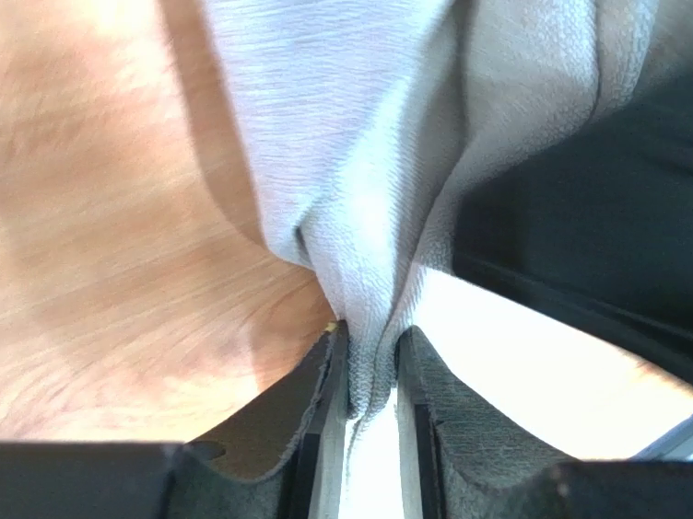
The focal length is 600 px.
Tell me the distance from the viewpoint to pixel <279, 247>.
13.6 cm.

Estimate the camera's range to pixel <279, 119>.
12.1 cm.

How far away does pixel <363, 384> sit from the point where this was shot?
14.8 cm.

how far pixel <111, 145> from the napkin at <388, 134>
5.6 cm.

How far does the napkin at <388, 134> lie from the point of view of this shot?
13.2 cm.

